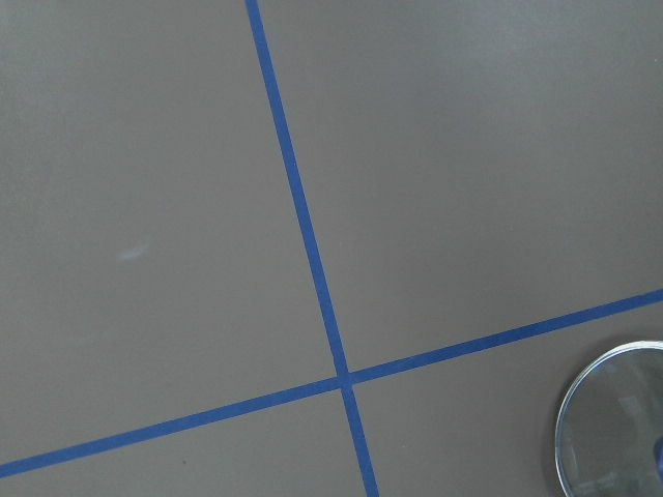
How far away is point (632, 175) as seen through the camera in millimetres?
425

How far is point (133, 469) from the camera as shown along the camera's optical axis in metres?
0.385

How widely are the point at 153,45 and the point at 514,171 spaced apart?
329 millimetres

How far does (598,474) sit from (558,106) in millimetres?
319

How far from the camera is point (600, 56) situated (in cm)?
43.2

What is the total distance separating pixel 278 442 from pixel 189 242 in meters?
0.180

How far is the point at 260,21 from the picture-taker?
416 mm

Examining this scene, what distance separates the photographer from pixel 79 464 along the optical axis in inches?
15.08

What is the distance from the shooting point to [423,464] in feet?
1.306

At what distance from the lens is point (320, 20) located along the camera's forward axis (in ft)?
1.376

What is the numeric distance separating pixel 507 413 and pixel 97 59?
0.457 metres

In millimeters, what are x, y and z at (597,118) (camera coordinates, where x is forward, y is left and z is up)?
(427, -237, 118)

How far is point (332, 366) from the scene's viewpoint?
399mm

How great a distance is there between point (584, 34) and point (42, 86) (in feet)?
1.559

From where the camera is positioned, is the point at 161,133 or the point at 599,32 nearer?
the point at 161,133

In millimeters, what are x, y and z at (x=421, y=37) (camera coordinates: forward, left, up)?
(423, -79, 188)

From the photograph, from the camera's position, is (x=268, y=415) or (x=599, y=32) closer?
(x=268, y=415)

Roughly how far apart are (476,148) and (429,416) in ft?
0.763

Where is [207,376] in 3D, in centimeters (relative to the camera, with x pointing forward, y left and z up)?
(39.3, 10.1, -10.3)

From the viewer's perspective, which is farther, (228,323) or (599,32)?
(599,32)

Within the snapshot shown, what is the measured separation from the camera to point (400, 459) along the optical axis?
1.303 feet
